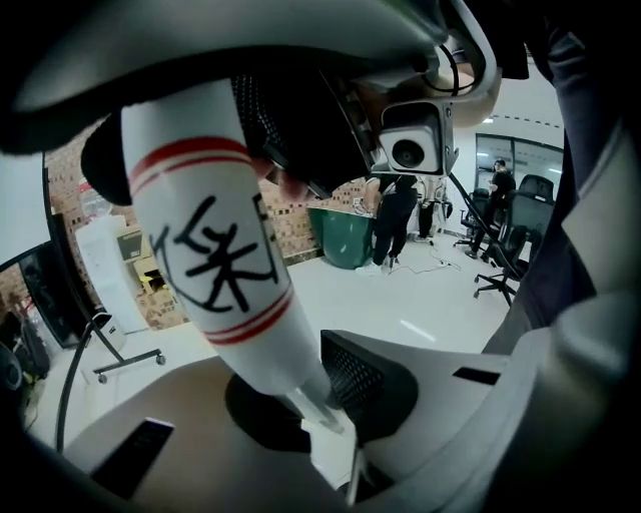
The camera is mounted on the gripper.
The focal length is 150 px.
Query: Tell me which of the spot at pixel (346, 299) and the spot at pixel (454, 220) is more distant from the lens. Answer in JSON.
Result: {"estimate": "spot at pixel (454, 220)"}
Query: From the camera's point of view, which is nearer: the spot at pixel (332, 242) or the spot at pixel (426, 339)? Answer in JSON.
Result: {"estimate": "spot at pixel (426, 339)"}
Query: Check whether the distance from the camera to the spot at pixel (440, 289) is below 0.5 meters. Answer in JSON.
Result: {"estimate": false}
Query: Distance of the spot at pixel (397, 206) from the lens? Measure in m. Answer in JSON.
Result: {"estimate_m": 1.26}
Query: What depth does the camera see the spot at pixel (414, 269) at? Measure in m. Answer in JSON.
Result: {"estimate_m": 1.64}
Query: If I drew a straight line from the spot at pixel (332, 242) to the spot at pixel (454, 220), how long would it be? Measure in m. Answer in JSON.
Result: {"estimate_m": 3.64}
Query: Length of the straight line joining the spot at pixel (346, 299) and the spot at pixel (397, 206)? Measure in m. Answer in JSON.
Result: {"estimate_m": 0.95}
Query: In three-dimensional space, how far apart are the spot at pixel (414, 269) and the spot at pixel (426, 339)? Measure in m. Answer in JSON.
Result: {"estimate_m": 1.06}
